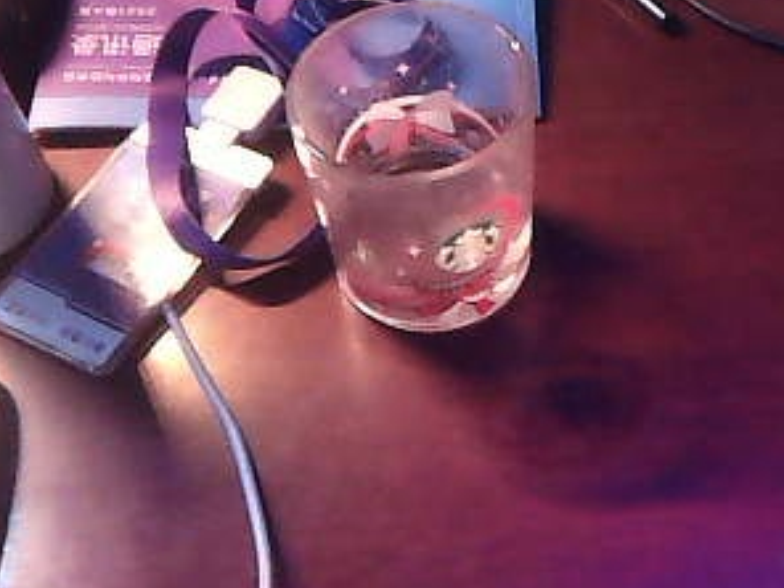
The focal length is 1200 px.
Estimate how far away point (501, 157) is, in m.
0.368
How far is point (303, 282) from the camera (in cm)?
44.3
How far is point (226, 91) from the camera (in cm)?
48.3
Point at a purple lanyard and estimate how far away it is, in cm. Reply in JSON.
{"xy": [279, 14], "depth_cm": 50.2}
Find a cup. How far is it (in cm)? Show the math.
Position in the image: (409, 99)
Edges: (410, 1), (410, 329)
Span in the image = 329 − 1 = 328 px
Physical span ≈ 11.3 cm
Distance = focal length × physical span ÷ span in the image = 1200 × 11.3 ÷ 328 = 41.3 cm
